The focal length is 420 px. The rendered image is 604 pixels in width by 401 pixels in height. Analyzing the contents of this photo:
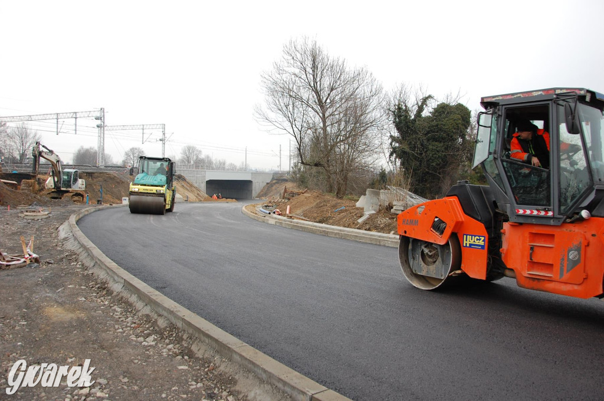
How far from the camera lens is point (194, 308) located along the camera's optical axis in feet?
17.5

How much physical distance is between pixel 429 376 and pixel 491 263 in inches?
95.9

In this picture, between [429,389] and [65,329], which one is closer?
[429,389]

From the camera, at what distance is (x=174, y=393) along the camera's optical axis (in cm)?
324

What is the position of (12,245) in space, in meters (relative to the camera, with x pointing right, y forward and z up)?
(-7.29, 10.55, -1.12)

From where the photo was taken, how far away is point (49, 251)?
9.52 m

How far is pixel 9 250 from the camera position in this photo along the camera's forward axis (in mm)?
9758

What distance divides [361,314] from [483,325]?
1.36m

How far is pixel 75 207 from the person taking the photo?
24.9m

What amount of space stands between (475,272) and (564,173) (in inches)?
63.2

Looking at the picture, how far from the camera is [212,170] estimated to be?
77.1 meters

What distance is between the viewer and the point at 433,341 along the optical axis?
4211 millimetres

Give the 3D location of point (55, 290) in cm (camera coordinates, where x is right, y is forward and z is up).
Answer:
(-361, 615, -132)

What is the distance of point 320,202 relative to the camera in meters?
20.2

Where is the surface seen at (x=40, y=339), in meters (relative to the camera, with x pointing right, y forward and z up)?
(-2.63, 4.23, -1.40)

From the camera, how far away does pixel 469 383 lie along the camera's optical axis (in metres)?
3.34

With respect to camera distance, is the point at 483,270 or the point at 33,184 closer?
the point at 483,270

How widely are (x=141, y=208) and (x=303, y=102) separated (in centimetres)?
1106

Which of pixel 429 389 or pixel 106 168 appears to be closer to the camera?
pixel 429 389

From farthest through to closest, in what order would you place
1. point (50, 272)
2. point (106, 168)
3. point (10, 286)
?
point (106, 168)
point (50, 272)
point (10, 286)

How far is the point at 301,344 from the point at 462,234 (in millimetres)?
2747

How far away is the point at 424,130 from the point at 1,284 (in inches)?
981

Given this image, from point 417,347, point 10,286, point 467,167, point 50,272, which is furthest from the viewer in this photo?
point 467,167
